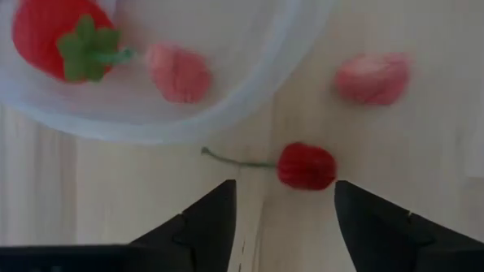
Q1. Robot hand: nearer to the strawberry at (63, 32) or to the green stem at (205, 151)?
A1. green stem

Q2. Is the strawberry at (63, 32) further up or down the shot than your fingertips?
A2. up

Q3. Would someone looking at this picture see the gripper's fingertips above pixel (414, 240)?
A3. yes

